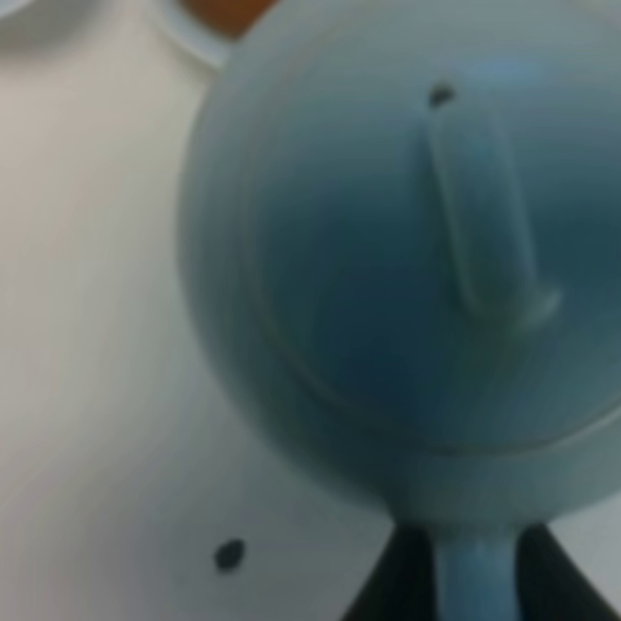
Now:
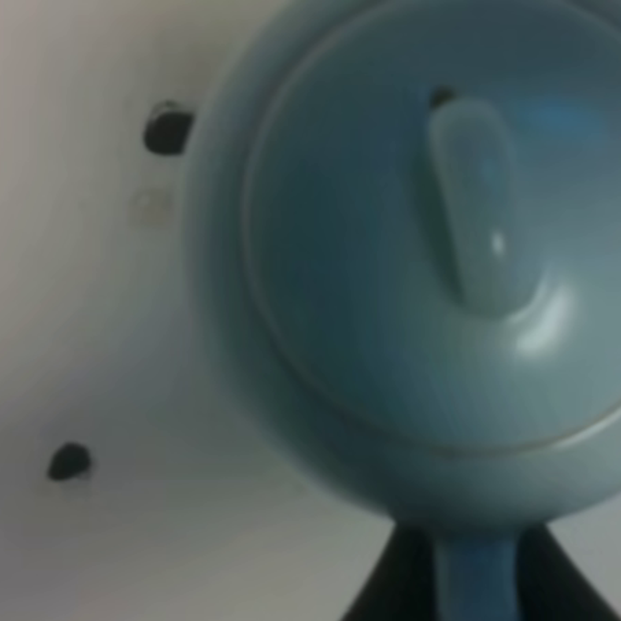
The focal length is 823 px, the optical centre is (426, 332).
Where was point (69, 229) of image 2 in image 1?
out of view
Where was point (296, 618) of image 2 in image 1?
out of view
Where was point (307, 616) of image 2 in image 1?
out of view
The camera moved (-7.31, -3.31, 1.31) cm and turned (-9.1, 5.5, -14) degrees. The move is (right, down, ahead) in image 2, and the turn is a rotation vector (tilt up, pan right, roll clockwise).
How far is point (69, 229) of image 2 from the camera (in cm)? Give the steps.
Same point in image 1: out of view, so can't triangulate
Estimated depth ≈ 17.5 cm
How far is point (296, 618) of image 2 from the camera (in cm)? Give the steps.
Same point in image 1: out of view, so can't triangulate
Estimated depth ≈ 25.3 cm
